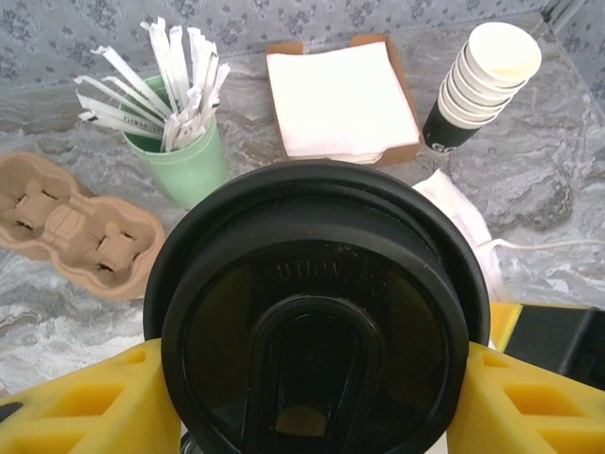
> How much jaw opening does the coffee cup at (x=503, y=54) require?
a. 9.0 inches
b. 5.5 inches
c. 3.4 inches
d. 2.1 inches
c
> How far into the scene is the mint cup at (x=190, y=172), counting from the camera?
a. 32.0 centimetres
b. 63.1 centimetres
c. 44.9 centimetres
c
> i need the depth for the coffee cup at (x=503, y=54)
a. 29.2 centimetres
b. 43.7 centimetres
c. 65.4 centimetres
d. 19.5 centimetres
b
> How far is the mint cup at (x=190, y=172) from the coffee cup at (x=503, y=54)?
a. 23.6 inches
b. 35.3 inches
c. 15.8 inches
c
